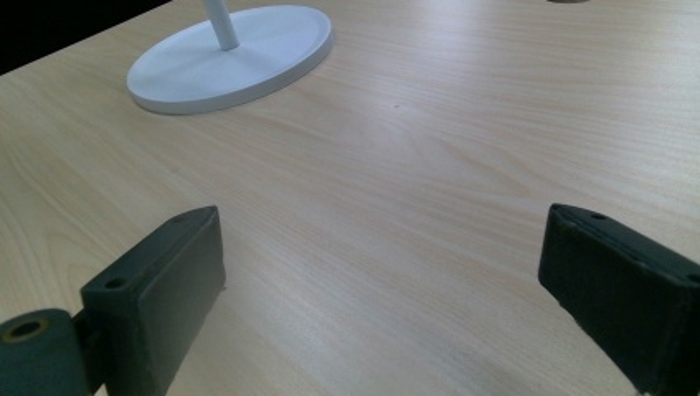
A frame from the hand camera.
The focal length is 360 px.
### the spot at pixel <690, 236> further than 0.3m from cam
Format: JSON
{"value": false}

